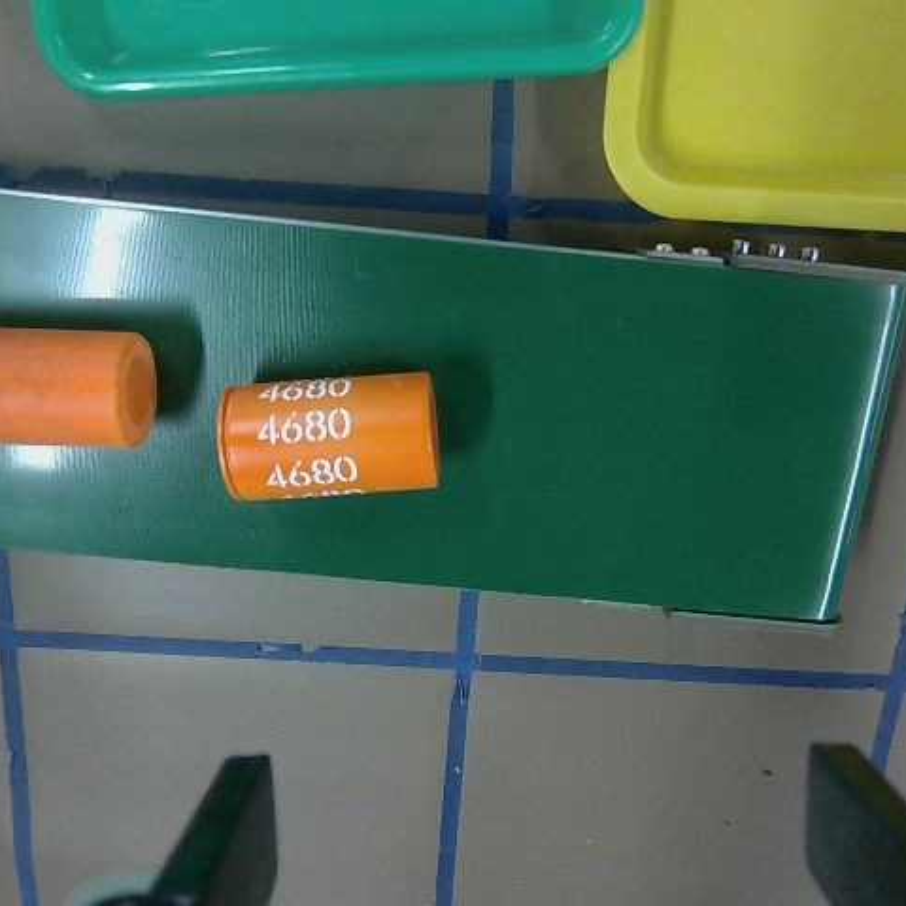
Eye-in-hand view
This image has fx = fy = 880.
Input: How far are the gripper fingertips from the orange cylinder near (325, 435)? I need it in inches.
Output: Around 7.8 in
